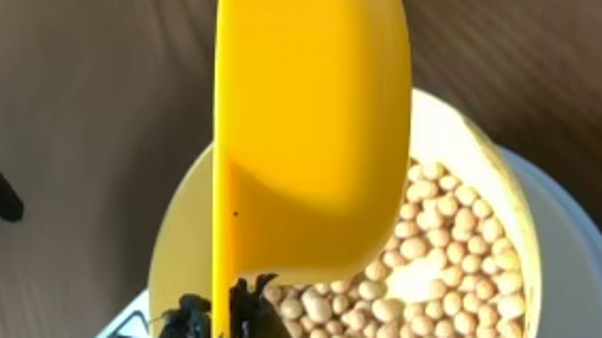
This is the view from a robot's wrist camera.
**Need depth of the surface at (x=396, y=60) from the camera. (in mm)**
~111 millimetres

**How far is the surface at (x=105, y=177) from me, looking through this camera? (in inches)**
~14.6 inches

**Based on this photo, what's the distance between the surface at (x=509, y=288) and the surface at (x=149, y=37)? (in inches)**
~10.1 inches

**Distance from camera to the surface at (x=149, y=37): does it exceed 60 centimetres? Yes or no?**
no

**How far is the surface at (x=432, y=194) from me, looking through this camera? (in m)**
~0.228 metres

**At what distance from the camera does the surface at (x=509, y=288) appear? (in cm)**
~21.2 centimetres

